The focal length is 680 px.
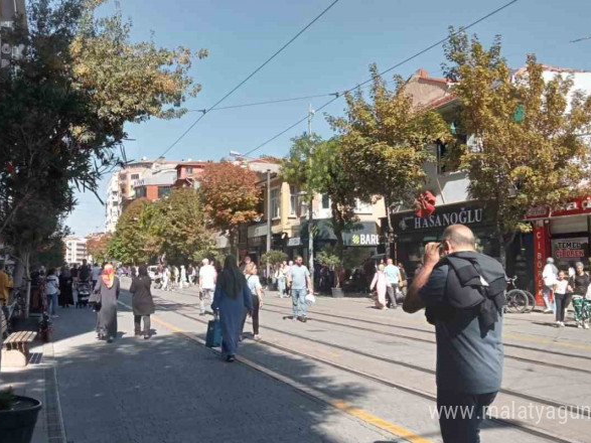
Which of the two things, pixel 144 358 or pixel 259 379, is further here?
pixel 144 358

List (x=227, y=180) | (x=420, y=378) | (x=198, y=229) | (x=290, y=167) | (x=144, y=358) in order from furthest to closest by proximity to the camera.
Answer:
(x=198, y=229)
(x=227, y=180)
(x=290, y=167)
(x=144, y=358)
(x=420, y=378)

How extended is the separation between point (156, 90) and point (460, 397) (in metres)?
16.8

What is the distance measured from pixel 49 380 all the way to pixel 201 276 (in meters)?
11.3

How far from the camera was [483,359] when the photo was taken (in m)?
3.98

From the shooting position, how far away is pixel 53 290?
21481 millimetres

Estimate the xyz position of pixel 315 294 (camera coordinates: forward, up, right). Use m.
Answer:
(37.44, -3.99, 1.08)

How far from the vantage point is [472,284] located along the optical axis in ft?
12.7

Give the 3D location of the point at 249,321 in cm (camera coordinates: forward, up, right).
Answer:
(1751, -257, -119)

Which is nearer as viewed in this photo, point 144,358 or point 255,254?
point 144,358

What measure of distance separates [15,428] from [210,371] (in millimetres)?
5134

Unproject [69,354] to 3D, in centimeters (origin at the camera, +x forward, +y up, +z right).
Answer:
(1223, -243, -410)

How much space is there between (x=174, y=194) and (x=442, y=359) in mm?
57415

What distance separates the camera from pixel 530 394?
8.26 metres

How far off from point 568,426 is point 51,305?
1829cm

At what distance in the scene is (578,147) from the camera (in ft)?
71.3

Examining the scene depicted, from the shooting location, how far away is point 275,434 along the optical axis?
21.0ft

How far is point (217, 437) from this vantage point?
6312mm

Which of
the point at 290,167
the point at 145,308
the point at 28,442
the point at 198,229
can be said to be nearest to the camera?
the point at 28,442

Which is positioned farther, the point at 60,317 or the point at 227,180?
the point at 227,180

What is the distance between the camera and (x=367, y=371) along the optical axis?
9908 mm

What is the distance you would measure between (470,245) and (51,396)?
6.14 meters

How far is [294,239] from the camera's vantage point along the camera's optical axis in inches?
1788
